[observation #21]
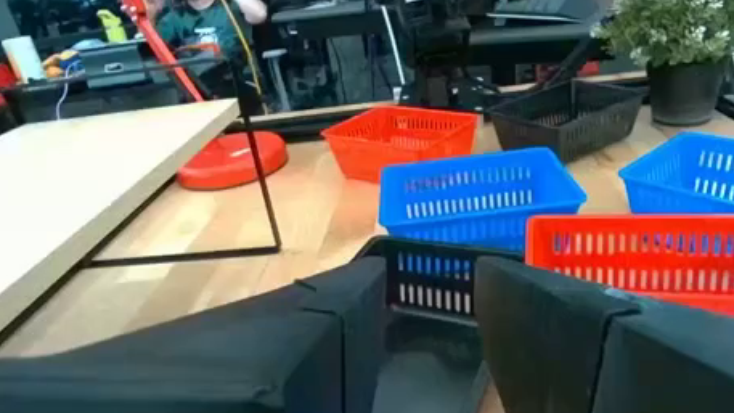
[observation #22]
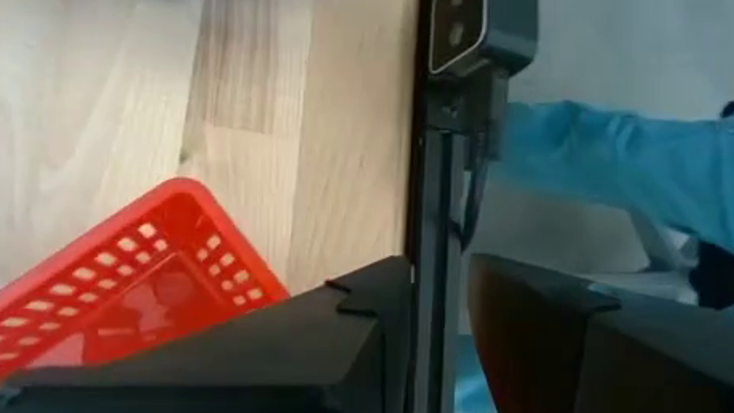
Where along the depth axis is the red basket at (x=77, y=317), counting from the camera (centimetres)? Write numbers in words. Eighteen centimetres
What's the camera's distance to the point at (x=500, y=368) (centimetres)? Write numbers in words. Eight centimetres
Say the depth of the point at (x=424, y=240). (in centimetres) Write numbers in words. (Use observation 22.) Twenty-two centimetres
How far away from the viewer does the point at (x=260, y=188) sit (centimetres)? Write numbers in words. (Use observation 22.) Twenty-one centimetres
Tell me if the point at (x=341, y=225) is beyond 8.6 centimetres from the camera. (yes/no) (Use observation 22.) Yes
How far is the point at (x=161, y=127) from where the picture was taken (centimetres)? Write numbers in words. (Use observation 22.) Twenty centimetres
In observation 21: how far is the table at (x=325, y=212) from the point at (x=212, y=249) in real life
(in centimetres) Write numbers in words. Twelve centimetres
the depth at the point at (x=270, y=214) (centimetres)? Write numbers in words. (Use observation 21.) Fifty-three centimetres
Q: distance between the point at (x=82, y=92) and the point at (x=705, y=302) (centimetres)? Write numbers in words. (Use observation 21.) Two hundred twenty-three centimetres
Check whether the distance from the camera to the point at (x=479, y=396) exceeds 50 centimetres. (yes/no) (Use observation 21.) No
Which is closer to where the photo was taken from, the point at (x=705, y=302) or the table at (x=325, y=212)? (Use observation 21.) The point at (x=705, y=302)
